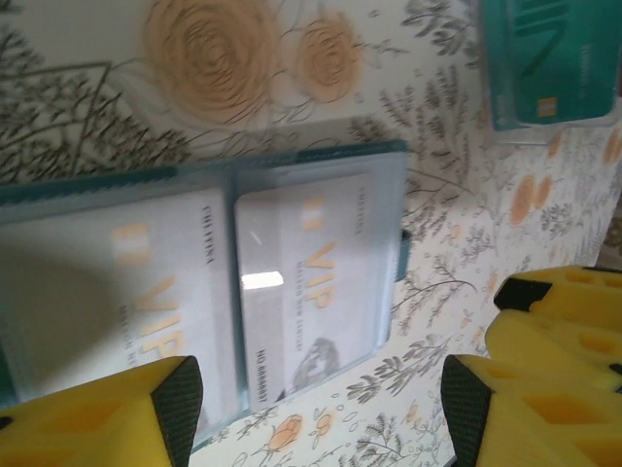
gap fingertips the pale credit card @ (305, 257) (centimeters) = 5
